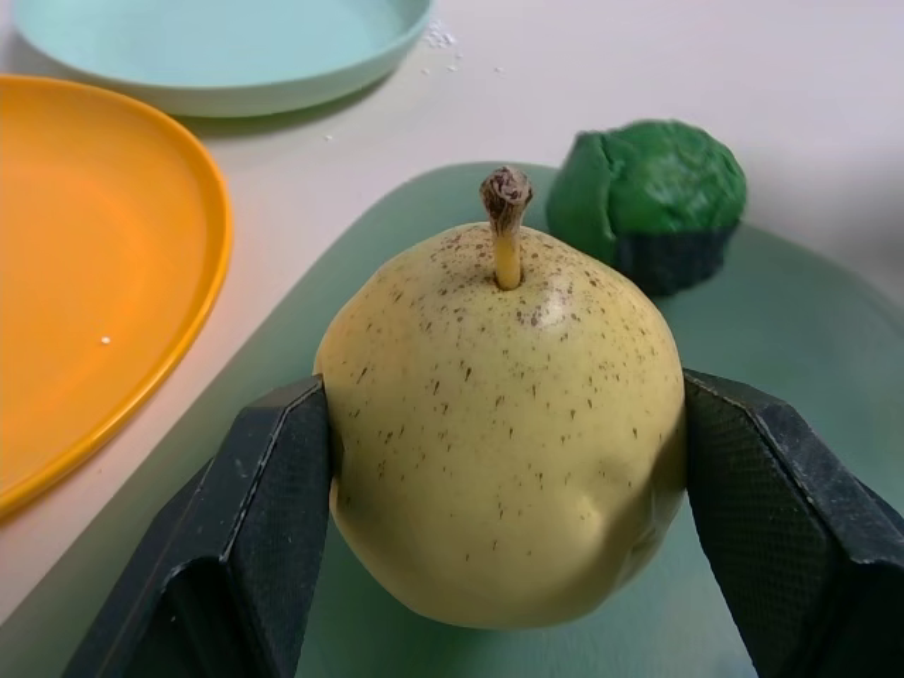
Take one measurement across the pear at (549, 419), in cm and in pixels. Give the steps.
Physical size: about 5.7 cm
Edge pixels: (334, 443), (684, 405)
Size in pixels = sqrt((684 - 334)^2 + (443 - 405)^2) = 352 px
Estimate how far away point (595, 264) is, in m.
0.10
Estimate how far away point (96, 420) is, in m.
0.15
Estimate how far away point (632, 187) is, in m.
0.15
